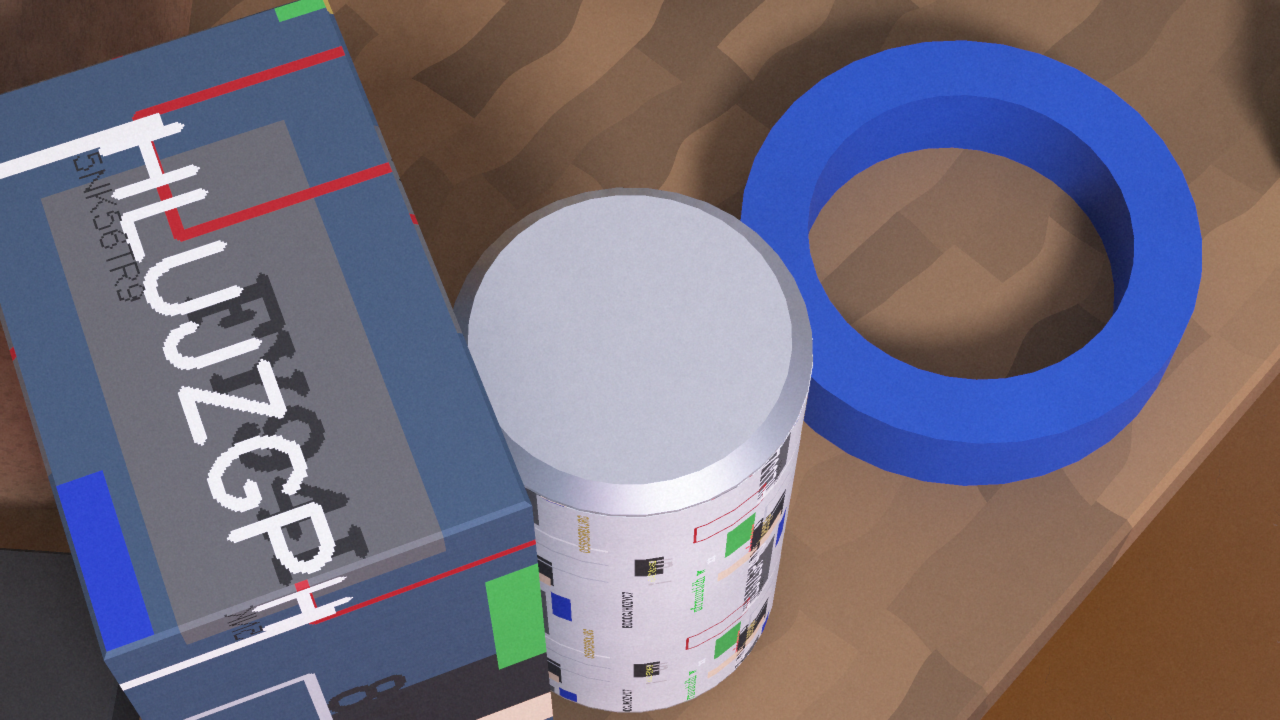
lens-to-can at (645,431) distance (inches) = 15
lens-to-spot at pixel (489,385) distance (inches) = 16
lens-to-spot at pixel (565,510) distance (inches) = 16
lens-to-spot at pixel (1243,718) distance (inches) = 47
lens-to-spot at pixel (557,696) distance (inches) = 20
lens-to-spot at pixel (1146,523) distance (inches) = 21
